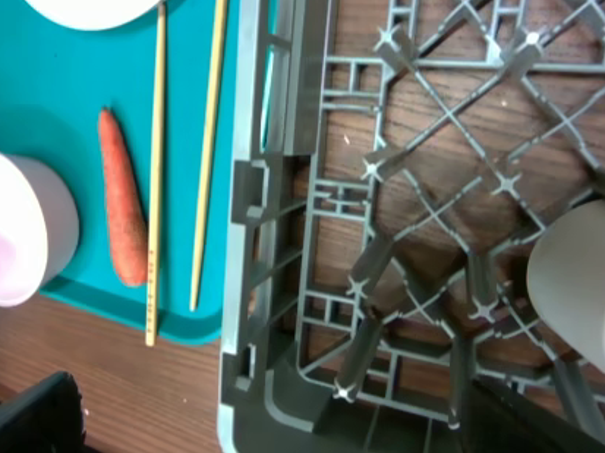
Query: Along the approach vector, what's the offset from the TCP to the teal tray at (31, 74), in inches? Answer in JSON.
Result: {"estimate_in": 12.4}
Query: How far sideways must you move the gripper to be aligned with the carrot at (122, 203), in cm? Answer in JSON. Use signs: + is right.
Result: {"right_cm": -10.7}
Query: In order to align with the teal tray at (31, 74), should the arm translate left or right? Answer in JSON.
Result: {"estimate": "left"}
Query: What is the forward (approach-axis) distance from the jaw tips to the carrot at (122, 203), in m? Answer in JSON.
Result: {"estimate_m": 0.242}
